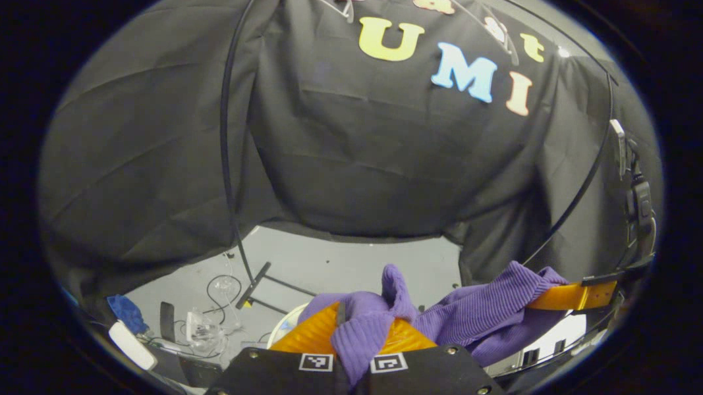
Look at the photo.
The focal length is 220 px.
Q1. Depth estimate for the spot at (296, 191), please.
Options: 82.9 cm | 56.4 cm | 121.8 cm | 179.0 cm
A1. 121.8 cm

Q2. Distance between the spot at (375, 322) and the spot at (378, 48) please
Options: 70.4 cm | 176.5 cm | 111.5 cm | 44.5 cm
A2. 111.5 cm

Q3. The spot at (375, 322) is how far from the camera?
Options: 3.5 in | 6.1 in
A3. 3.5 in

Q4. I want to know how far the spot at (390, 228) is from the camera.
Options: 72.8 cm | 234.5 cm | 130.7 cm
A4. 130.7 cm

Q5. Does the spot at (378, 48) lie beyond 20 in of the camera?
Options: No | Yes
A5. Yes

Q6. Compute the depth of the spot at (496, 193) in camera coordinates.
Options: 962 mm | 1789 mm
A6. 962 mm

